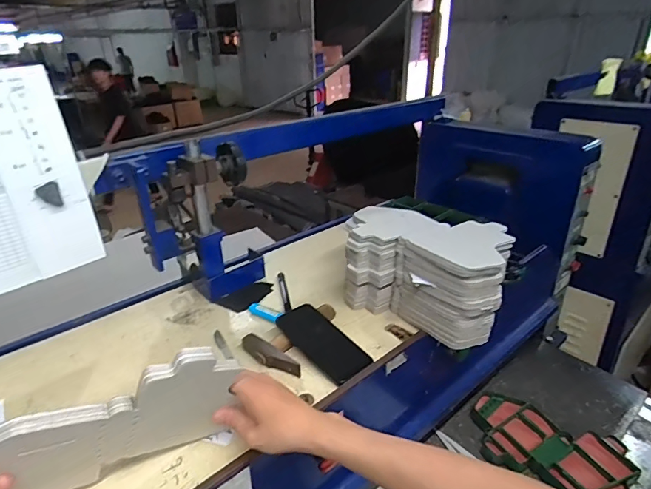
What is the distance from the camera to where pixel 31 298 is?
176.6cm

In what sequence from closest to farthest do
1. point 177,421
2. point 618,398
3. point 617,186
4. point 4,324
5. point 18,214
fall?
point 177,421 < point 18,214 < point 618,398 < point 617,186 < point 4,324

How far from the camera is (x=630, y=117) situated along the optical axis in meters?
1.243

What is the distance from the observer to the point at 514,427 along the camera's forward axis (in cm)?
86.6

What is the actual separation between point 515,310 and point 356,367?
0.541 m

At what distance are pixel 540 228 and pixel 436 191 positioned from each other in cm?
40.6

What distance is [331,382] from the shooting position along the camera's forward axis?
2.021ft

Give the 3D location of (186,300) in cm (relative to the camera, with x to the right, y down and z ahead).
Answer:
(-26.9, 10.8, 81.5)

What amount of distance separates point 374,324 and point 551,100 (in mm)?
1174

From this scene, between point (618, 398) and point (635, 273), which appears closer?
point (618, 398)

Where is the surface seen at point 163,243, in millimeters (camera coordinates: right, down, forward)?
(-279, -1, 725)

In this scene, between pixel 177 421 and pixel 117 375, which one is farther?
pixel 117 375

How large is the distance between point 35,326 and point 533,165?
1966 mm

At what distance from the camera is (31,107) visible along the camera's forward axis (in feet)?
1.955

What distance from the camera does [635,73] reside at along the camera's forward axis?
1.968 metres

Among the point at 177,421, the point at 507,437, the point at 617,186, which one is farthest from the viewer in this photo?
the point at 617,186

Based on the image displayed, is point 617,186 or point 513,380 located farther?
point 617,186

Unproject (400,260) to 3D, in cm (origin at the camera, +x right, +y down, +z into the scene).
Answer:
(12.8, 2.7, 73.2)

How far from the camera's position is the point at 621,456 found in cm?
80.4

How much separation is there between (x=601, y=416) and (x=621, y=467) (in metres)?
0.154

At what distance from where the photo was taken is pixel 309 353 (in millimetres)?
665

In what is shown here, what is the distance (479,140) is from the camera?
1132 mm

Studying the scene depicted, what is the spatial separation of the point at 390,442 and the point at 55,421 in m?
0.318
